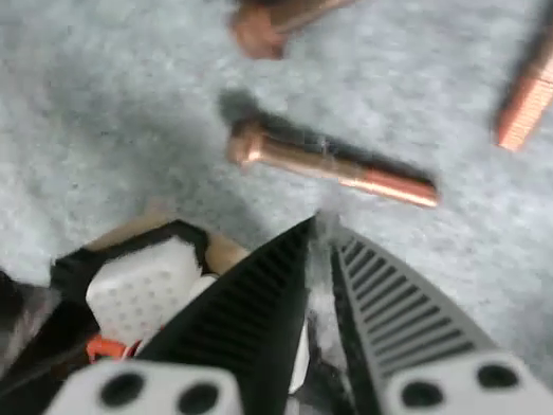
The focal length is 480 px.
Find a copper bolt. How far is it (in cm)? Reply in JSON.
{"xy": [250, 145], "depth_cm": 15.8}
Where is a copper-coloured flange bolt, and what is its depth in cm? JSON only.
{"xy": [261, 28], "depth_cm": 13.2}
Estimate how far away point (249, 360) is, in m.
0.087
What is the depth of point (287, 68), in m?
0.151
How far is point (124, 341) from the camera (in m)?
0.227
